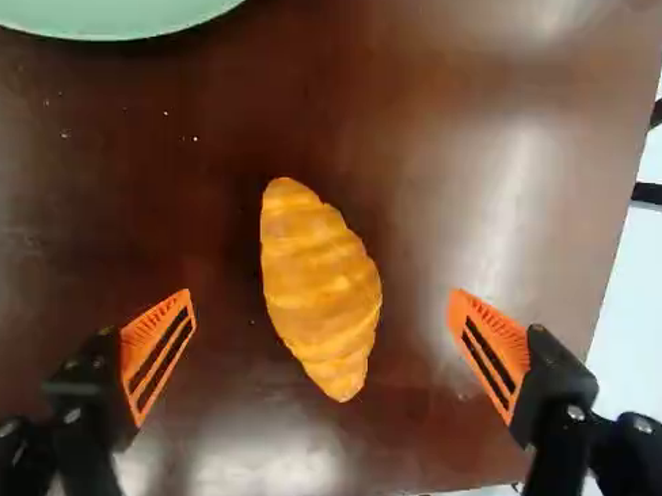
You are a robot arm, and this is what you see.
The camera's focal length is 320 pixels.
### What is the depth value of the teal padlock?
not in frame

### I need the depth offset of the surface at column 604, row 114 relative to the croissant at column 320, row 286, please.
5.8 centimetres

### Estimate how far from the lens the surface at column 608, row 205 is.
24.8 centimetres

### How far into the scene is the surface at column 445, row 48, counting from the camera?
19.6 centimetres

